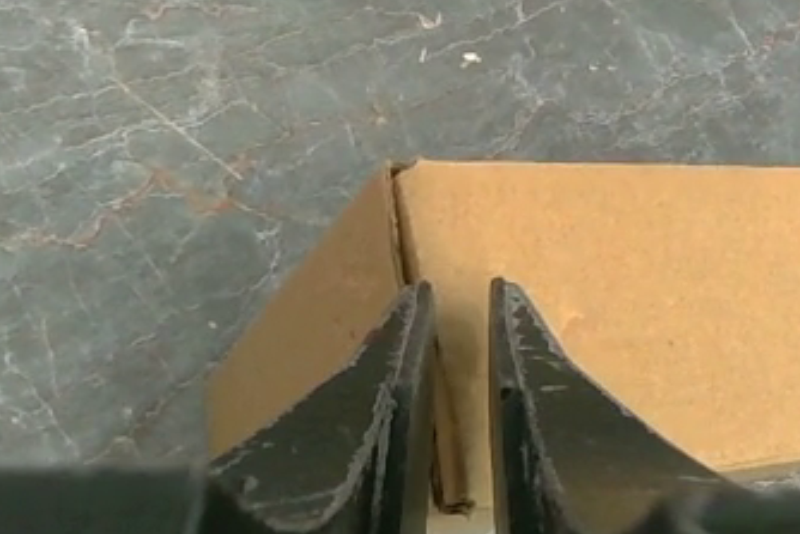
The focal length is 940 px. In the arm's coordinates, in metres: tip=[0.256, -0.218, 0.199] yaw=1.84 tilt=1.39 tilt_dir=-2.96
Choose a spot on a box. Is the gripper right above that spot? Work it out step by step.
Box: pixel (789, 319)
Going straight down, the gripper lands at: (455, 313)
Gap right in the image ≈ 0.070 m
Gap up in the image ≈ 0.010 m
Image right, in the arm's axes = (cos(yaw), sin(yaw)) = (cos(1.84), sin(1.84)) = (-0.266, 0.964)
Image up, in the arm's axes = (-sin(yaw), cos(yaw)) = (-0.964, -0.266)
Move = gap right · image right + gap up · image up = 0.070 · (-0.266, 0.964) + 0.010 · (-0.964, -0.266) = (-0.028, 0.065) m
New position = tip + move = (0.256, -0.218) + (-0.028, 0.065) = (0.228, -0.153) m
Distance to move = √((-0.028)² + 0.065²) = 0.071 m
Lined up (within 0.02 m)? 0.071 ≥ 0.02, so no
